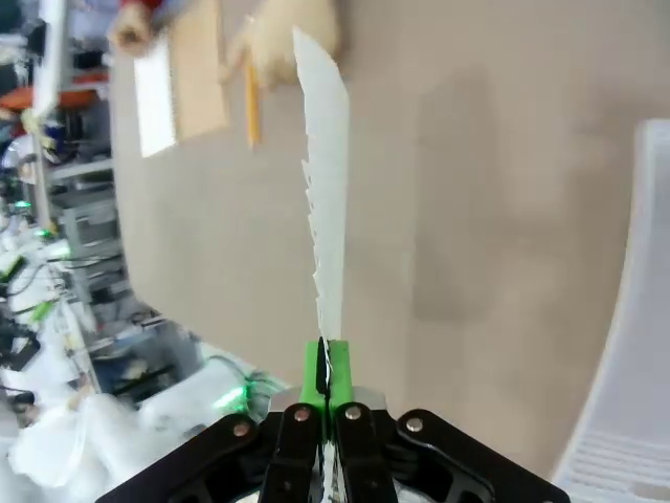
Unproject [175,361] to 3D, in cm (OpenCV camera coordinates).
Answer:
(-141.0, 88.5, 310.7)

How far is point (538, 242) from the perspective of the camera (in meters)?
0.28

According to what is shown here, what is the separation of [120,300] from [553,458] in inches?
117.72

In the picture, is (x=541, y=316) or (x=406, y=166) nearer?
(x=541, y=316)

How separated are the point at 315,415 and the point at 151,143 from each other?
0.67 m

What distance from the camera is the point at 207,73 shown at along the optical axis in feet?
1.56

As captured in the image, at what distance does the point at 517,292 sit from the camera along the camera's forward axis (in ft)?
0.99

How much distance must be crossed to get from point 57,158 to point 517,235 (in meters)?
3.64

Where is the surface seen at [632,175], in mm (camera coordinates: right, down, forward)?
(220, -63, 214)

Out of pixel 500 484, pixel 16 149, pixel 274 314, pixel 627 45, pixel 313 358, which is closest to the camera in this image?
pixel 500 484

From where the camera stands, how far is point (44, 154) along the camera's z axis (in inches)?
63.43

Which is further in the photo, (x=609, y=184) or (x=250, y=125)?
(x=250, y=125)

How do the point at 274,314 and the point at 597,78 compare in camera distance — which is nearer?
the point at 597,78

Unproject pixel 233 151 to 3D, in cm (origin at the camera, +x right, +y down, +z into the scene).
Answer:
(-13.4, -14.6, 48.2)

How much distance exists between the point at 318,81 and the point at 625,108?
233mm

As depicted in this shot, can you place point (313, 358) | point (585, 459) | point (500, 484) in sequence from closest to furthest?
point (500, 484) < point (313, 358) < point (585, 459)

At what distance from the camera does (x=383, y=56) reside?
12.42 inches

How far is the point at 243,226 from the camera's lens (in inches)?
20.06

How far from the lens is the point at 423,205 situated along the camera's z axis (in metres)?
0.34

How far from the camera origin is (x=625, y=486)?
25.2 centimetres

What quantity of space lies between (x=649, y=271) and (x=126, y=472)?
0.88 meters

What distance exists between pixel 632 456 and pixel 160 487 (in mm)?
393

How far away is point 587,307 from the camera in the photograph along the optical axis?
0.26 meters
